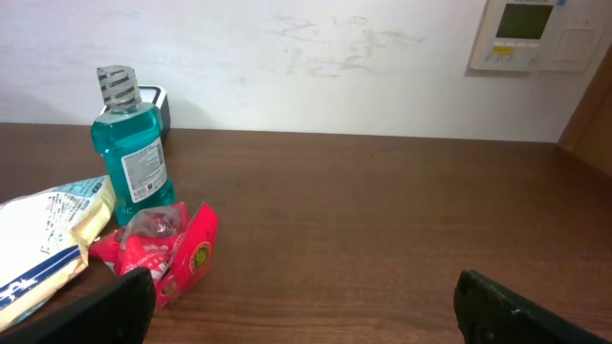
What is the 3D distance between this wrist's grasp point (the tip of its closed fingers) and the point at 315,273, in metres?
0.229

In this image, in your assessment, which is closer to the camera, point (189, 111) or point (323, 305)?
point (323, 305)

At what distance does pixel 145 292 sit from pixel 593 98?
2.602ft

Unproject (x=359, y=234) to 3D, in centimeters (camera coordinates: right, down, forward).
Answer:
(6.6, 7.5, 36.6)

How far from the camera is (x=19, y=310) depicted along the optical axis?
0.231 m

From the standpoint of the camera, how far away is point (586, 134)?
0.597 meters

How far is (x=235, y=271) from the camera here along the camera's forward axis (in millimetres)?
309

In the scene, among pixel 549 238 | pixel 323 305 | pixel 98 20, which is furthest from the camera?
pixel 98 20

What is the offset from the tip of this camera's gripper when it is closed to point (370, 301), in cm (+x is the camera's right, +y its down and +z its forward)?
(6.2, 8.6, 19.1)

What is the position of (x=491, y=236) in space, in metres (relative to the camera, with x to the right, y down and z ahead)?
(0.229, 0.080, 0.375)

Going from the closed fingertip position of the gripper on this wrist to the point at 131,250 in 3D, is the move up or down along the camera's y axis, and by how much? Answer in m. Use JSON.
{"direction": "down", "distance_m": 0.031}

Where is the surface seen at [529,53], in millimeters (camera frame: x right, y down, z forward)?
(408, -213, 554)

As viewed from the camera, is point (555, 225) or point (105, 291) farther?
point (555, 225)

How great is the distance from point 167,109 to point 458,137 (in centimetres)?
57.1

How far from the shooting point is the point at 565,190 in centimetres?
47.8

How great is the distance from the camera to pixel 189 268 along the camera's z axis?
10.24 inches

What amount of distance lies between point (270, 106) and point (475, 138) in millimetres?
426

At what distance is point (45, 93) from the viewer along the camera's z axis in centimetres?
58.1

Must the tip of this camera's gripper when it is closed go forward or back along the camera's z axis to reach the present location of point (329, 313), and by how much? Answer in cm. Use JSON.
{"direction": "forward", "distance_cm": 17.8}

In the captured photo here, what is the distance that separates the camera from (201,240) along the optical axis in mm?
265

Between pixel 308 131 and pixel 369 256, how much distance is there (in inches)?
13.54

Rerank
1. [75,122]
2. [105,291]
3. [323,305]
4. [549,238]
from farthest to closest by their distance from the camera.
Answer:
[75,122] → [549,238] → [323,305] → [105,291]

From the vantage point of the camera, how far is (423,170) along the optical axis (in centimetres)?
51.3

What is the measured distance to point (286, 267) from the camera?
318mm

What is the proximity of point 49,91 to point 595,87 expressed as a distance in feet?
3.376

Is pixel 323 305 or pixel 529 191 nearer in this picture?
pixel 323 305

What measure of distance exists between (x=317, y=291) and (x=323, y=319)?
0.095 ft
